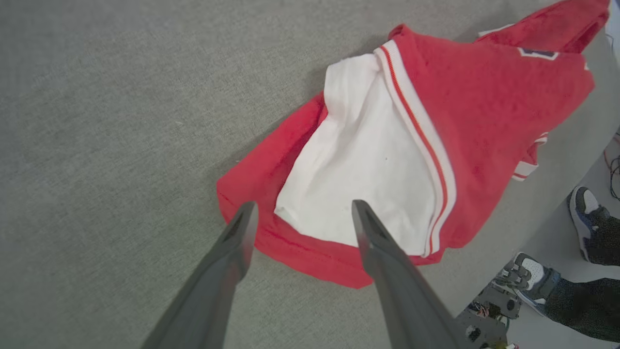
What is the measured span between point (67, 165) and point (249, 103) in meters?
0.128

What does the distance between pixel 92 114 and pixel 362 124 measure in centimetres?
18.7

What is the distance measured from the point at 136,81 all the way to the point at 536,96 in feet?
0.911

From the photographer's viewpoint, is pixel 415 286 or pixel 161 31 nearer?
pixel 415 286

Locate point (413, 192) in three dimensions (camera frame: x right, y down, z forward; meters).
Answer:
(0.073, 0.018, 0.165)

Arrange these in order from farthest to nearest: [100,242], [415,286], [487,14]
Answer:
[487,14] > [100,242] > [415,286]

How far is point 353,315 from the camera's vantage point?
0.192 m

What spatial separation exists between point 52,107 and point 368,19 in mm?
255

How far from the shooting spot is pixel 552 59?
14.9cm

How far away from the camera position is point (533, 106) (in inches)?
6.07

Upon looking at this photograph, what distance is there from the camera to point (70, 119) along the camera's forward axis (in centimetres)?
15.5

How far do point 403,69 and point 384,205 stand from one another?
97 millimetres

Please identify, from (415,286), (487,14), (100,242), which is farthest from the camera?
(487,14)

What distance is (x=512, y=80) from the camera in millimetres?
156

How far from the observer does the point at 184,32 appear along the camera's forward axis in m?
0.178

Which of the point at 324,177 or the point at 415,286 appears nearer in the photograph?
the point at 415,286

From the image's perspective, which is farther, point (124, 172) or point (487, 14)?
point (487, 14)

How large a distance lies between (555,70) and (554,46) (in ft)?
0.154

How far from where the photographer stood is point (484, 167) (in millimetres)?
164

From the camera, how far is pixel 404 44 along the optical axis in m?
0.169

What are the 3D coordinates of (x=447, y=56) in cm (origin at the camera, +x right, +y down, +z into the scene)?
(9.9, -7.8, 16.5)

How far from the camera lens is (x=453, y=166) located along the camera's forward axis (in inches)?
6.35

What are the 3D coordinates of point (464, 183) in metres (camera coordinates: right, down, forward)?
(0.109, 0.012, 0.164)
